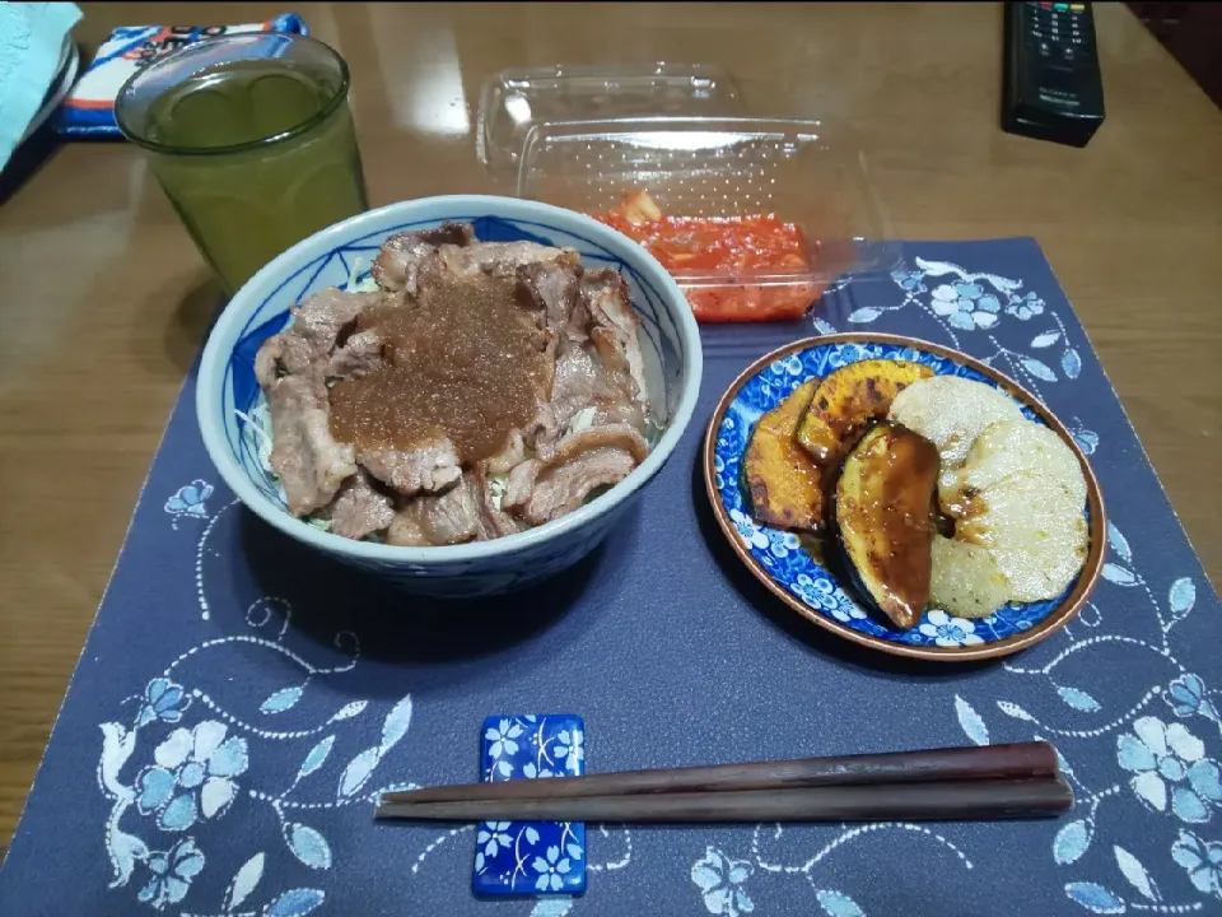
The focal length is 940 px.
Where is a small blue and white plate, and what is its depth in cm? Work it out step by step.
Pixel: (807, 571)
Edges: (723, 395), (1052, 632)
Span in the image = √((1052 − 723)² + (632 − 395)²) = 405 px
True span ≈ 12.9 cm
Depth = focal length × true span ÷ span in the image = 940 × 12.9 ÷ 405 = 29.9 cm
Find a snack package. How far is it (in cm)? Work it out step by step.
Pixel: (134, 56)
Edges: (55, 115), (297, 15)
Span in the image = √((297 − 55)² + (115 − 15)²) = 262 px
True span ≈ 13.5 cm
Depth = focal length × true span ÷ span in the image = 940 × 13.5 ÷ 262 = 48.4 cm
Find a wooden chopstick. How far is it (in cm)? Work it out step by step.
Pixel: (768, 803)
Edges: (376, 813), (1068, 797)
Span in the image = √((1068 − 376)² + (813 − 797)²) = 692 px
True span ≈ 18.9 cm
Depth = focal length × true span ÷ span in the image = 940 × 18.9 ÷ 692 = 25.7 cm
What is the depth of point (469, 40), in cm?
55.1
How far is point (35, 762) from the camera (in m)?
0.270
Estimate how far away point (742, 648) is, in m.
0.289
